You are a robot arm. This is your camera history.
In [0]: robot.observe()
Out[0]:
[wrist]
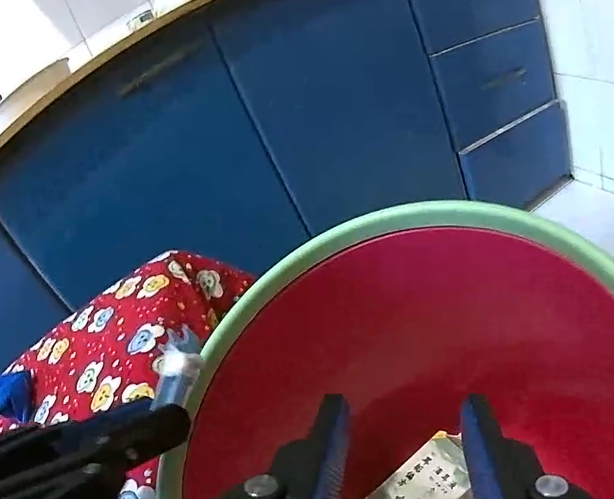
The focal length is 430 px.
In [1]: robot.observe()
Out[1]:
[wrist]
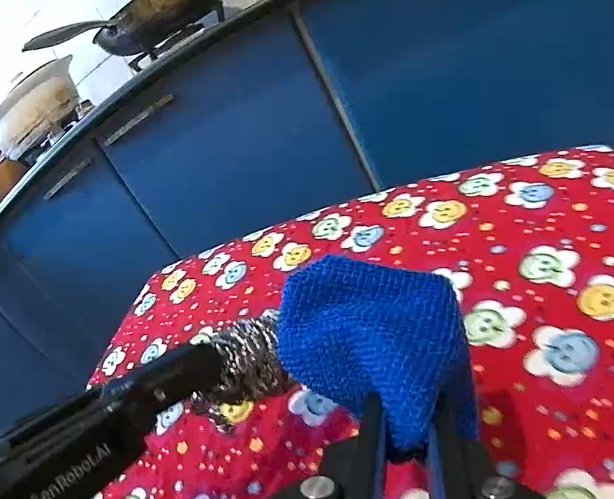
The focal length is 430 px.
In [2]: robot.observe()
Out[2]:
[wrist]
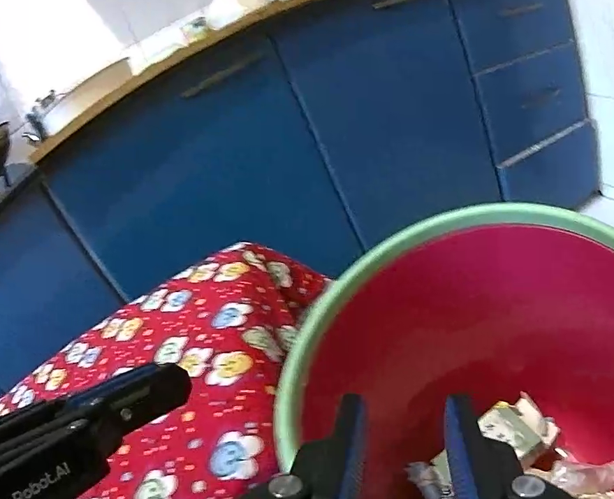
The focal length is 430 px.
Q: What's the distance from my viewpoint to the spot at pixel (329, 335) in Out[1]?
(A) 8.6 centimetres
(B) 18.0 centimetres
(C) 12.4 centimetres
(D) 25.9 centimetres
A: (C)
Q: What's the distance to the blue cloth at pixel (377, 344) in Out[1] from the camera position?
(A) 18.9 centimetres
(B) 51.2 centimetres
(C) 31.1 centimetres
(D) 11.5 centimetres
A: (D)
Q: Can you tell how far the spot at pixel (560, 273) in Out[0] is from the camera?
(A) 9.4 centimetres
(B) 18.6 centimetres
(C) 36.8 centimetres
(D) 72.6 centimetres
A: (B)
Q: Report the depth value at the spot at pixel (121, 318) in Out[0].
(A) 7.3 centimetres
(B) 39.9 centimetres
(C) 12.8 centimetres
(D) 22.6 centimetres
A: (B)
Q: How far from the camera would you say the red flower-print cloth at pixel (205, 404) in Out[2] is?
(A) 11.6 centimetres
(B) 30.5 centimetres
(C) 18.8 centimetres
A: (B)
